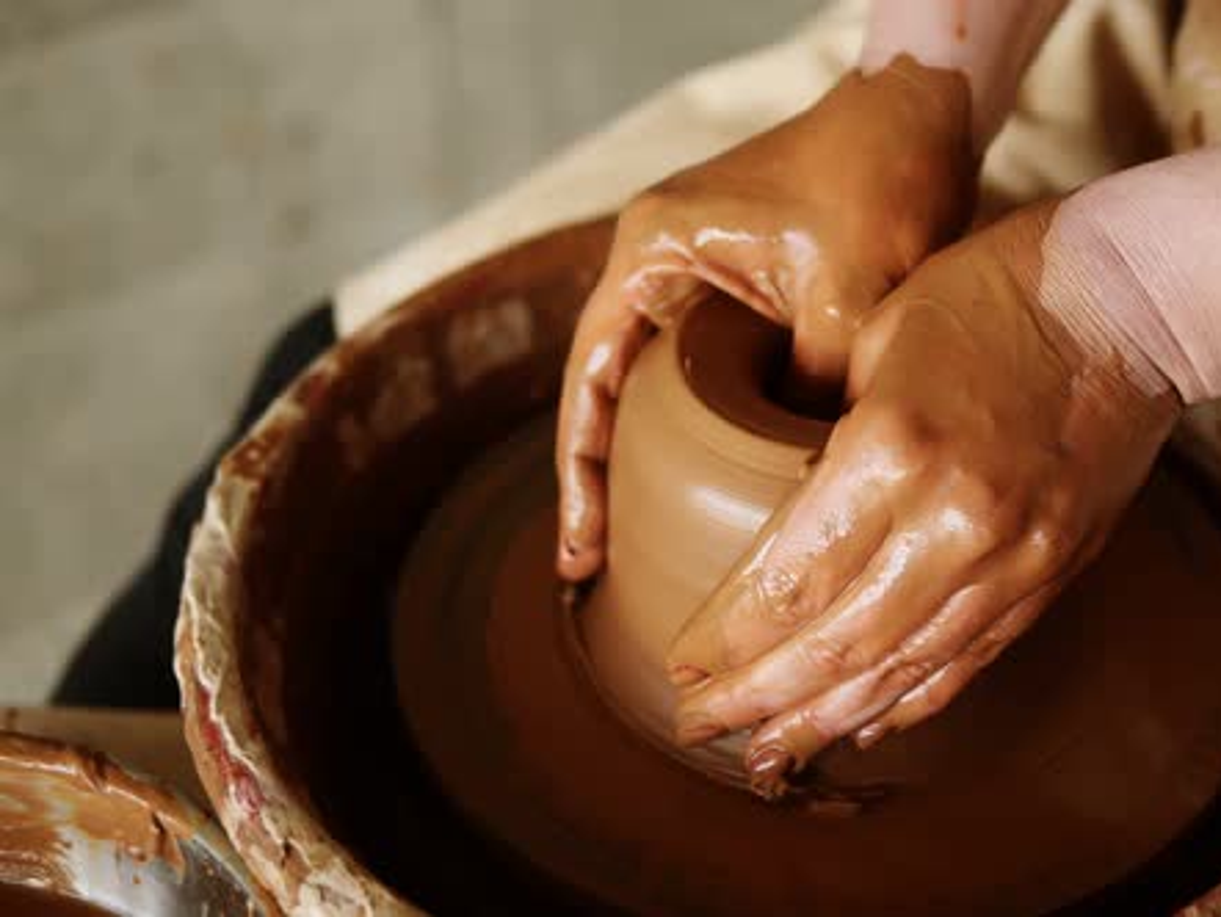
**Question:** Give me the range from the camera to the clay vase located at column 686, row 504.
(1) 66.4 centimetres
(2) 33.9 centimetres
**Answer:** 1

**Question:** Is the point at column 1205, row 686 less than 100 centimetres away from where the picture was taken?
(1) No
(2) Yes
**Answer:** 2

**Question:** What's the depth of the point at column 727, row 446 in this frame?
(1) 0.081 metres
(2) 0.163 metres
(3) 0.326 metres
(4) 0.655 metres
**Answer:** 4

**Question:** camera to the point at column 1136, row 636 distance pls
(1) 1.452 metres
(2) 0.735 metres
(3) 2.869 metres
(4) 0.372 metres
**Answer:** 2

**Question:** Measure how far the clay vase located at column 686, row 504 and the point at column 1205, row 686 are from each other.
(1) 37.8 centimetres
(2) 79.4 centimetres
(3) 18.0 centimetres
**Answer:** 3

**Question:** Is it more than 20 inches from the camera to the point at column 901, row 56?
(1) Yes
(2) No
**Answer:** 1

